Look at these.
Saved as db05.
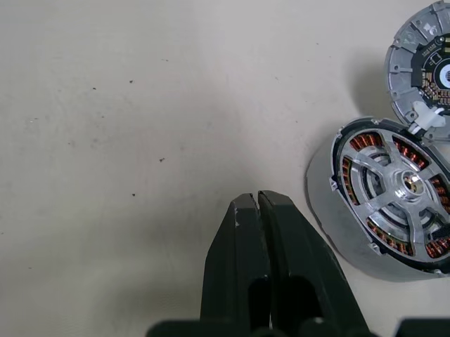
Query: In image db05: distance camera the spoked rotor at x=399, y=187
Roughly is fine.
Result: I'd estimate 0.14 meters.
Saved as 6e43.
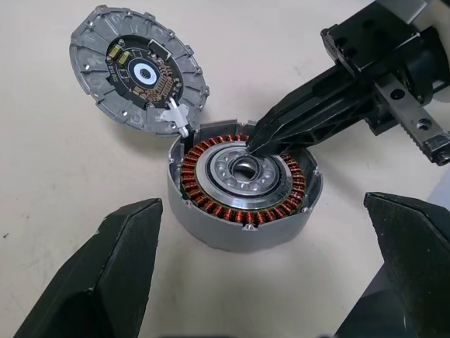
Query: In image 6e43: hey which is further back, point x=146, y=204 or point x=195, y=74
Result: Point x=195, y=74 lies farther out.
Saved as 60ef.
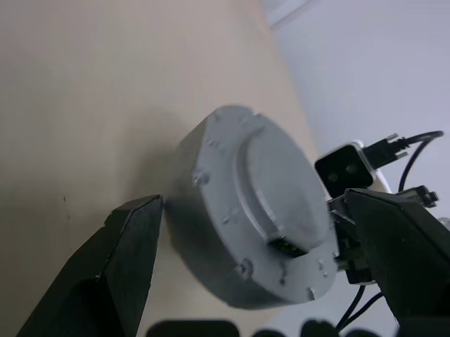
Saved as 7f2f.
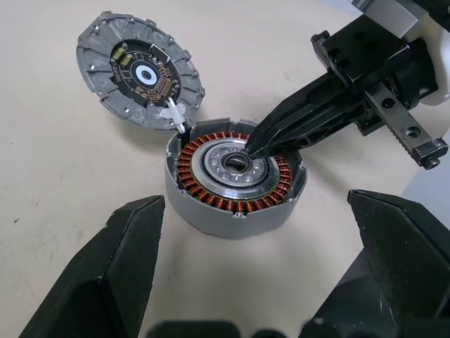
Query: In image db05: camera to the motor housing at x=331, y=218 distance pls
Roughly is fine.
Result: 0.14 meters or so.
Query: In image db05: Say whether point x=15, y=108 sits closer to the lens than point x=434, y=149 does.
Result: yes
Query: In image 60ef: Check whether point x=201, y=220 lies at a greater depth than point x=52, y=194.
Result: no
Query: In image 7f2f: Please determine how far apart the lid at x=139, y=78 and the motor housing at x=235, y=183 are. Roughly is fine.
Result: Just about 0.10 meters.
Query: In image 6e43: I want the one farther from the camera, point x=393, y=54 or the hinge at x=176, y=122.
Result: The hinge at x=176, y=122 is the more distant one.
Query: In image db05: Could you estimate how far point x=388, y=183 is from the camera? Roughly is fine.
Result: Somewhere near 0.14 meters.
